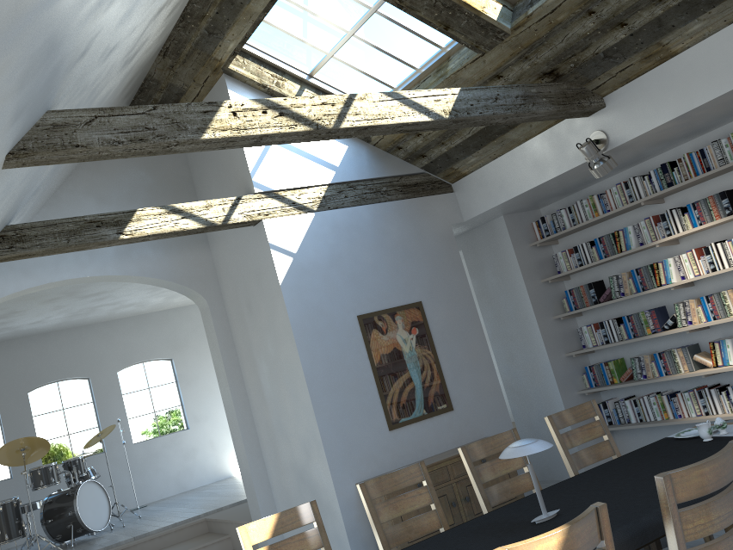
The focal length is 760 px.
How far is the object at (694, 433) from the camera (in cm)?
441.8
